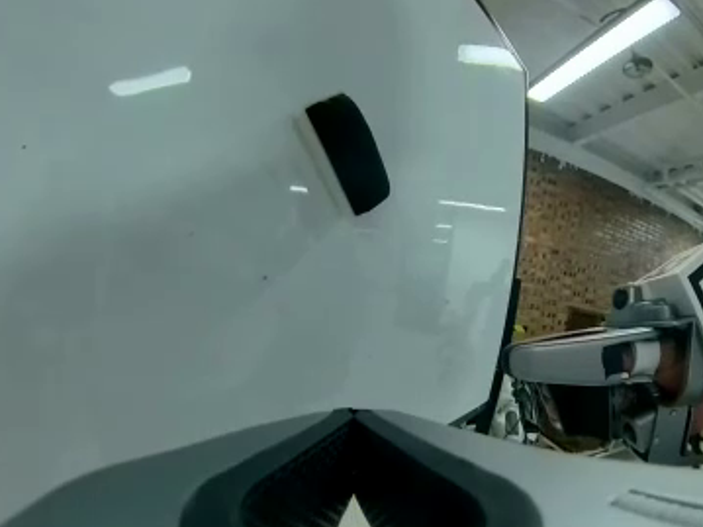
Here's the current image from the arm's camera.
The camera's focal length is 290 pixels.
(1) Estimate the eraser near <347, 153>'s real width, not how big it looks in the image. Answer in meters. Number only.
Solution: 0.064
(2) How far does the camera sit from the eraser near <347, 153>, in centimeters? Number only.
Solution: 26.5
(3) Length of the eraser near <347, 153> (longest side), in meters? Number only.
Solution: 0.117
